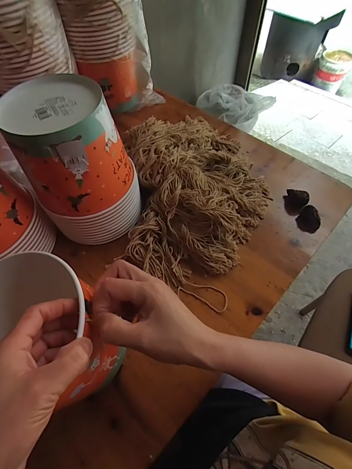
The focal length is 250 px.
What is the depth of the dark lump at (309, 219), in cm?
44.7
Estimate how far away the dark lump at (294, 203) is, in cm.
46.6
